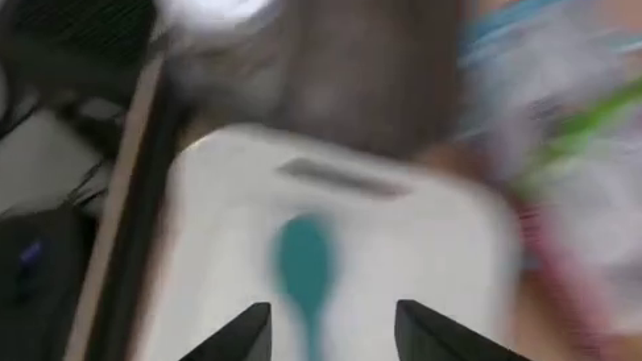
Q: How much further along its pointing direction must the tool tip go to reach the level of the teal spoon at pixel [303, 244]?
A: 13.6 cm or so.
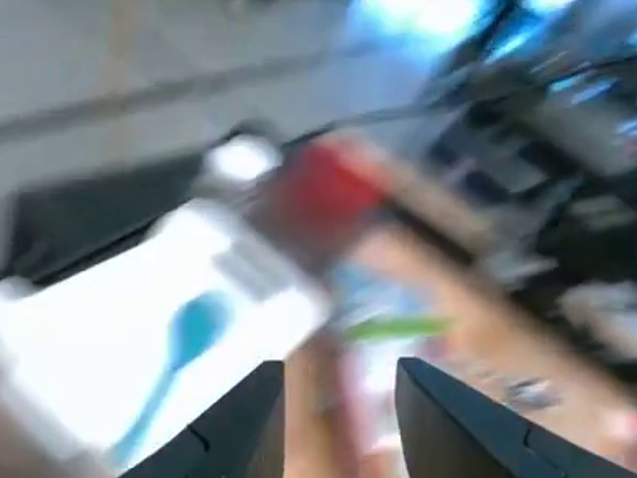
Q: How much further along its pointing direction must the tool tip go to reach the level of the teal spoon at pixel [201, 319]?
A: 29.2 cm or so.
